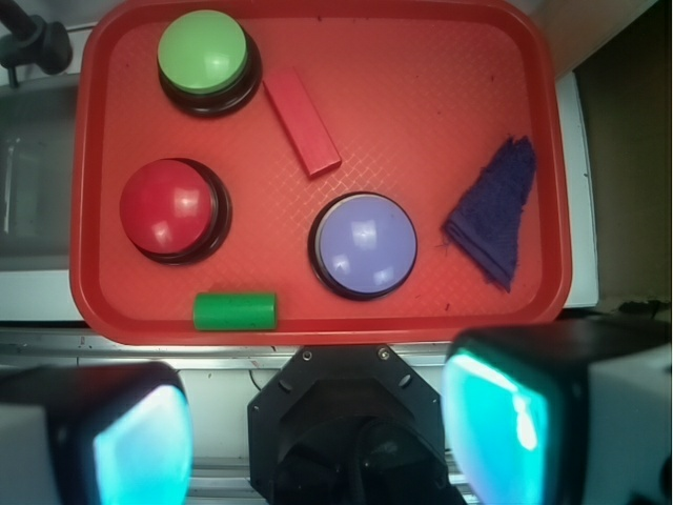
> How distant is point (40, 167) from the green button at (205, 52)?
~18.0 cm
> Has point (196, 316) got more than 18 cm of space between it and the camera?
yes
> Depth of the green button at (205, 52) from the viewer?
~25.4 cm
> Is point (534, 280) out past 50 cm from the camera?
no
